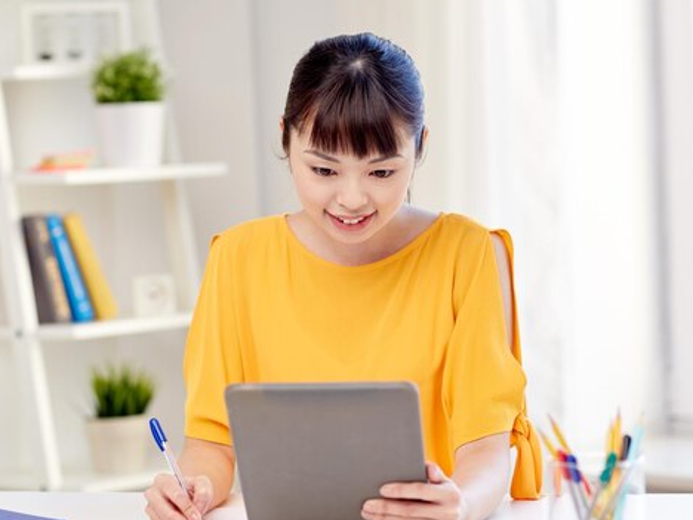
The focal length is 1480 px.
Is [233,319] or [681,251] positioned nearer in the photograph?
[233,319]

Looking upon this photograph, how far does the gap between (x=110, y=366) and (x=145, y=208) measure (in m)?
0.53

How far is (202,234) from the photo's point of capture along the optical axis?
3899 millimetres

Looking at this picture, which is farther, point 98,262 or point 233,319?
point 98,262

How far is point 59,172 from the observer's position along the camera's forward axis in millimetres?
3326

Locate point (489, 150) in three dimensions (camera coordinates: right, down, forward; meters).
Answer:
(0.32, -0.24, 3.28)

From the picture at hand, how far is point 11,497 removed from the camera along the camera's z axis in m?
2.11

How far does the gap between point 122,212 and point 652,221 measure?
1343 millimetres

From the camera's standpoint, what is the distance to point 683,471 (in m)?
3.07

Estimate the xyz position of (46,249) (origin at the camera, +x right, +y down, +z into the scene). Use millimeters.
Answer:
(-685, -24, 3369)

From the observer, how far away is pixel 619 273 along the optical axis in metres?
3.45

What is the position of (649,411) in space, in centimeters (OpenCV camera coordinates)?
(72, 36, 351)

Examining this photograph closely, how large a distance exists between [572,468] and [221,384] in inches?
31.7

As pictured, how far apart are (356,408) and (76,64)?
6.67ft

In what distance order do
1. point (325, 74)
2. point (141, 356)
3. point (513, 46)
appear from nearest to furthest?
point (325, 74) < point (513, 46) < point (141, 356)

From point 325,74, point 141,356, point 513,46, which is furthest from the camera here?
point 141,356

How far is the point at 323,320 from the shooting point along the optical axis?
2.17 m

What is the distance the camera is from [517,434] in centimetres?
210

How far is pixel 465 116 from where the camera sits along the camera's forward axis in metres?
3.31

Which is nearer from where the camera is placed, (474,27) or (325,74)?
(325,74)

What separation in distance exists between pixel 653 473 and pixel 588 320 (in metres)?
0.43

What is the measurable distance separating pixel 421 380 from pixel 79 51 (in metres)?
1.77

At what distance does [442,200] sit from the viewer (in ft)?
11.0
